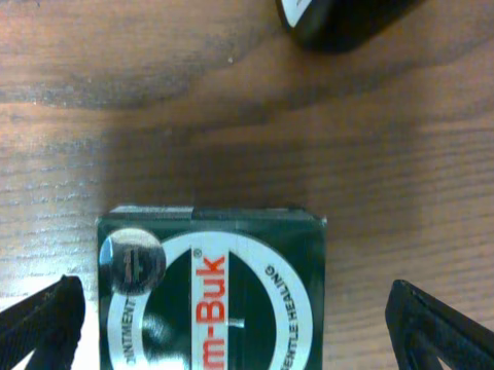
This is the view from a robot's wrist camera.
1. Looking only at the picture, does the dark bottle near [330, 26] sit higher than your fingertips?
yes
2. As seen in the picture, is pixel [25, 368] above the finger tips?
no
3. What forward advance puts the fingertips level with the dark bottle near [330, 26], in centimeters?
5.0 centimeters
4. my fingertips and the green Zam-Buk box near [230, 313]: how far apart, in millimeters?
6 millimeters
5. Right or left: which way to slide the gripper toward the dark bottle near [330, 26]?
right
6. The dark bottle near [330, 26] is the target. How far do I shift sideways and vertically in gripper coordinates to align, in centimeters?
right 3.2 centimeters, up 7.3 centimeters
